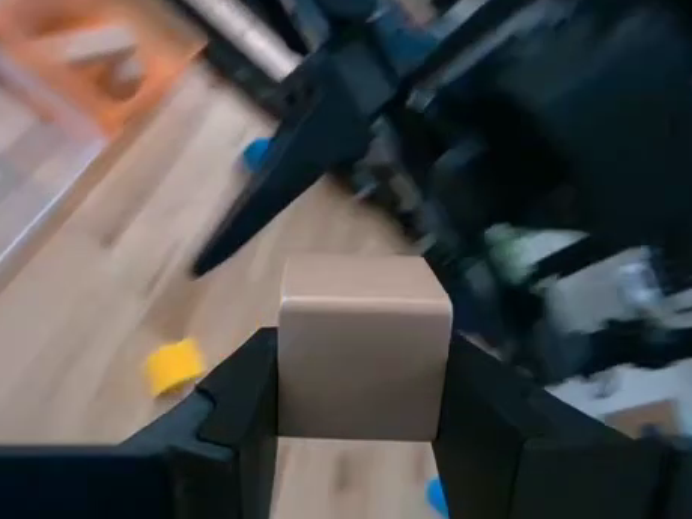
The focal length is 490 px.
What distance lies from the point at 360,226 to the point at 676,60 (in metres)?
0.569

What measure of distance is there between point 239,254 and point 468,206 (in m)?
0.354

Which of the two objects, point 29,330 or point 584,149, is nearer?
point 584,149

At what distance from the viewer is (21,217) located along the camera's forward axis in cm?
36.5

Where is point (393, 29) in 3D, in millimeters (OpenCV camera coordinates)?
(16, -78, 168)

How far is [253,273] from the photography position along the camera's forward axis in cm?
51.1

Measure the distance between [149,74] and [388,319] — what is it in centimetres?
51.5

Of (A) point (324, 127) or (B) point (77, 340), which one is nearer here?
(A) point (324, 127)

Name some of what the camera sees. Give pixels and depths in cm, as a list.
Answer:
- plain tan block (364, 346): 9.0 cm

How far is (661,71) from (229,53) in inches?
24.61

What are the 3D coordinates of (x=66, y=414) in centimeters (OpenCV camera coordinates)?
(-19.4, 10.8, 32.1)

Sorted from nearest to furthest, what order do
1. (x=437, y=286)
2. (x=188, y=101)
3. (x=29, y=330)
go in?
1. (x=437, y=286)
2. (x=29, y=330)
3. (x=188, y=101)

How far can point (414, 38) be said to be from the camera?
169 mm

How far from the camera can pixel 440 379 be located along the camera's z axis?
8.9 cm

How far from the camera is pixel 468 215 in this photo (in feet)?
0.641

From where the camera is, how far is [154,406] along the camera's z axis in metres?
0.367

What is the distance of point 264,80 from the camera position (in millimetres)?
683

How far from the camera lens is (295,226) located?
596 mm
